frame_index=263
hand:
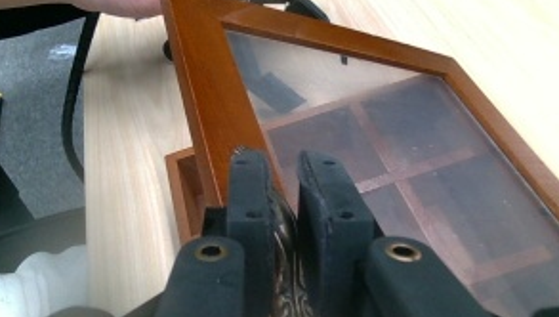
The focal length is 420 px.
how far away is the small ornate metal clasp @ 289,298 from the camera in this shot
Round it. That's 4 in.
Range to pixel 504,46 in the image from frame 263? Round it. It's 14 in away.
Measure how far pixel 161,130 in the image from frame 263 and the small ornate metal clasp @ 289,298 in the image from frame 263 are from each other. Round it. About 11 in, straight-line.
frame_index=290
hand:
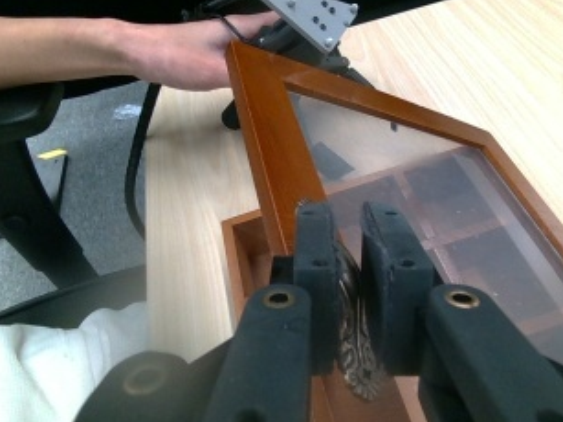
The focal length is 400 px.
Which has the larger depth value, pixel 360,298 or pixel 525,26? Pixel 525,26, I'd say.
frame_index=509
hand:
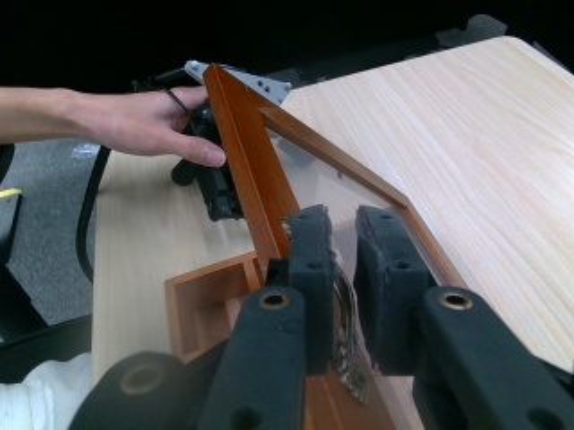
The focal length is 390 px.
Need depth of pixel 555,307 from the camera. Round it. 12 in from the camera.
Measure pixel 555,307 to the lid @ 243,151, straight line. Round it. 11 in or so.
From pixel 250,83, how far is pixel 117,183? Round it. roughly 9 in
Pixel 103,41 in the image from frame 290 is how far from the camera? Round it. The camera is 13 in from pixel 103,41 in the image from frame 290.
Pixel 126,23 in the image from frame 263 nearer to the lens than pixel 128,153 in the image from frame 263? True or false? false
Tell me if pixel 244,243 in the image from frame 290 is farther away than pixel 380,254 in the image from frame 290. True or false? true
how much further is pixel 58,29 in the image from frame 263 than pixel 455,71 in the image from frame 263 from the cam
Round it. Approximately 53 in.
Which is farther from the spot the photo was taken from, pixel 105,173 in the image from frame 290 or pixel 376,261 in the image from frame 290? Pixel 105,173 in the image from frame 290 is further.
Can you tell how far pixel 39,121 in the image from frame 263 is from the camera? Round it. About 54 in.
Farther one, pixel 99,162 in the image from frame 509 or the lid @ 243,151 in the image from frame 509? Pixel 99,162 in the image from frame 509, I'd say.
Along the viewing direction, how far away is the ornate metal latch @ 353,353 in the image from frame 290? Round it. I'd say 4 in.
